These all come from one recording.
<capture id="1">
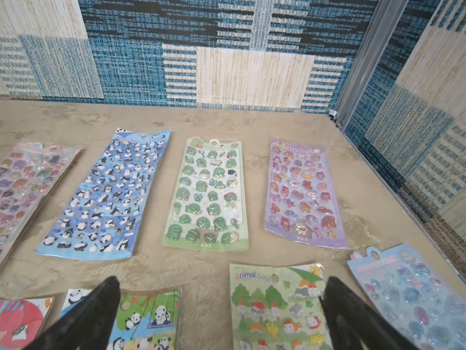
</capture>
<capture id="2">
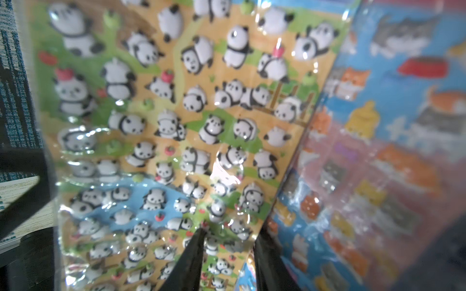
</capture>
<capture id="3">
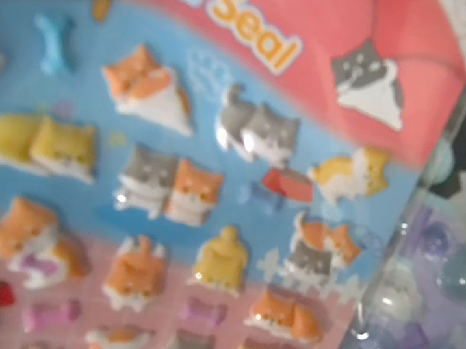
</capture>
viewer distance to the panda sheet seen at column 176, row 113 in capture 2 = 7.0 cm
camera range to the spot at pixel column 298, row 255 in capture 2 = 7.6 cm
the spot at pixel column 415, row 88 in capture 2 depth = 4.7 cm
